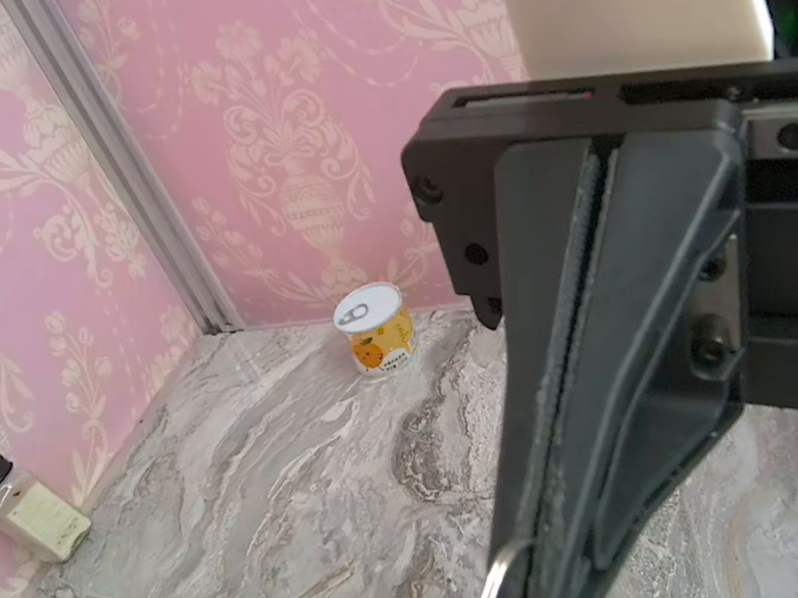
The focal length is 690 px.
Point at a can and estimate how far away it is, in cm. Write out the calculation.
Location: (373, 319)
Edges: (356, 289), (400, 366)
Size in the image = sqrt((400 - 356)^2 + (366 - 289)^2) = 89 px
Physical size ≈ 9.0 cm
Distance = focal length * physical size / size in the image = 690 * 9.0 / 89 = 69.8 cm
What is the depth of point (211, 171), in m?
0.820
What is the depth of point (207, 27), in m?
0.711
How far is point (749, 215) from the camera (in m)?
0.140
